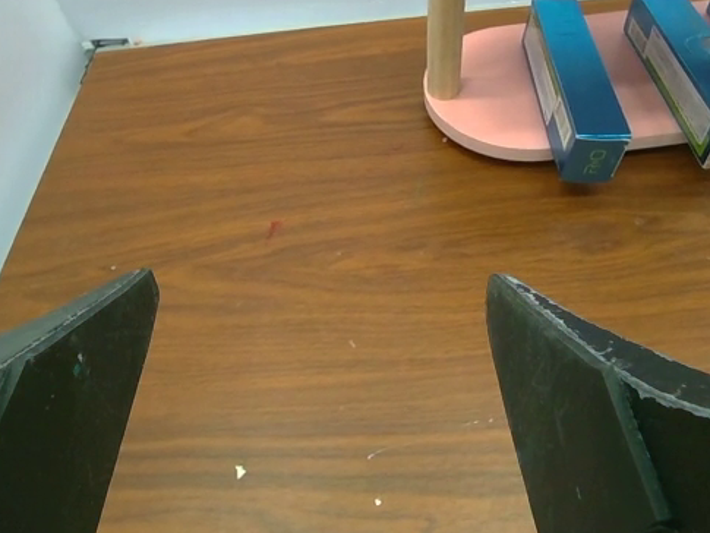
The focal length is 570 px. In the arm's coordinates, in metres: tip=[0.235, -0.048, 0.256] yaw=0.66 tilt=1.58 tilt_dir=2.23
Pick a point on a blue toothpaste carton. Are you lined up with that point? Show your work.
Blue toothpaste carton: pixel (583, 116)
Going straight down, the gripper lands at: (382, 518)
Gap right in the picture ≈ 0.164 m
Gap up in the picture ≈ 0.242 m
Picture right, in the arm's axes = (cos(yaw), sin(yaw)) = (cos(0.66), sin(0.66)) = (0.790, 0.613)
Picture up, in the arm's axes = (-sin(yaw), cos(yaw)) = (-0.613, 0.790)
Move = gap right × picture right + gap up × picture up = 0.164 × (0.790, 0.613) + 0.242 × (-0.613, 0.790) = (-0.019, 0.292) m
New position = tip + move = (0.235, -0.048) + (-0.019, 0.292) = (0.216, 0.244) m
Length of the move = √((-0.019)² + 0.292²) = 0.293 m
Lined up (within 0.02 m)? 0.293 ≥ 0.02, so no
